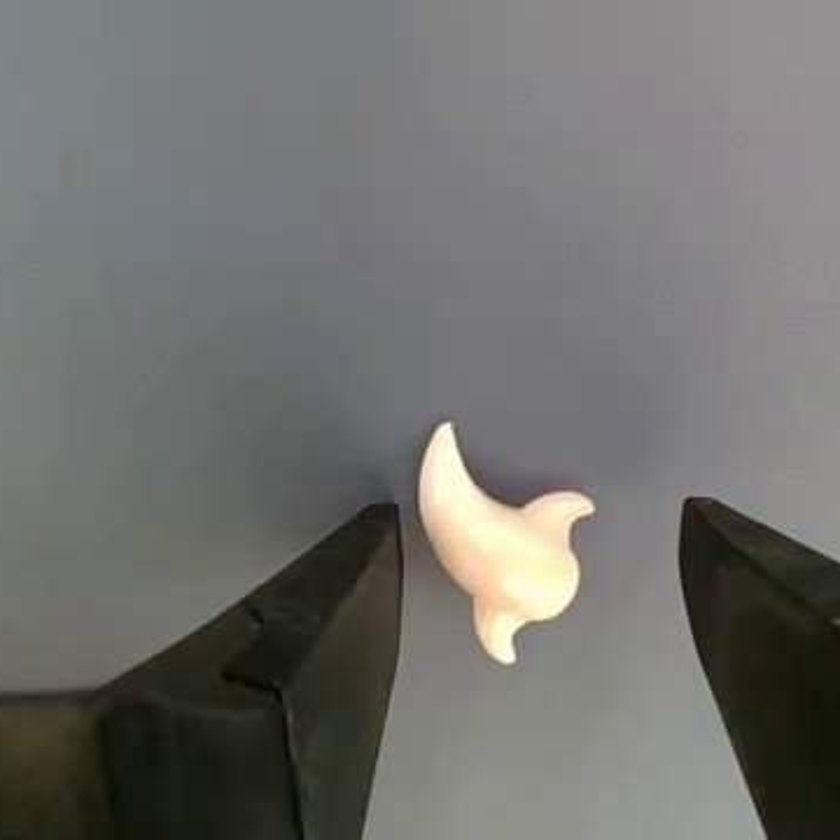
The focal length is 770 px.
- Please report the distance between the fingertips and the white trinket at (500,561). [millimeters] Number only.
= 6
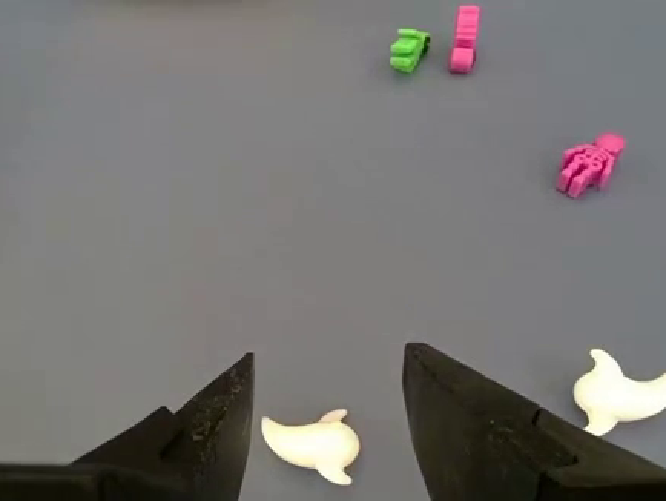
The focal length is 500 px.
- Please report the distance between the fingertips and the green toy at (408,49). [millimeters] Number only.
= 208
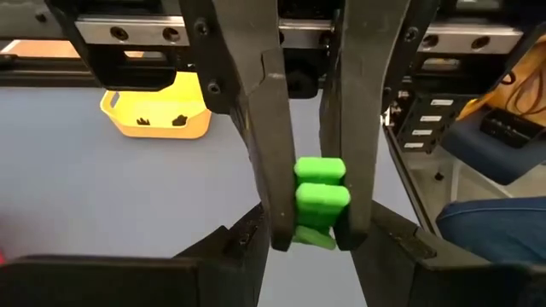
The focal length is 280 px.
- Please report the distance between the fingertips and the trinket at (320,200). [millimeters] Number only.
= 50
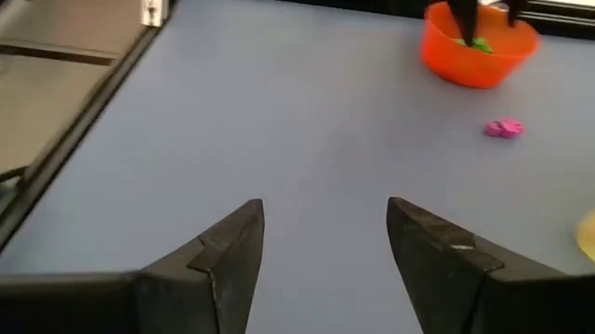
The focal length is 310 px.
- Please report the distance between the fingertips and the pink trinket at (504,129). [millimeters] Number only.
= 248
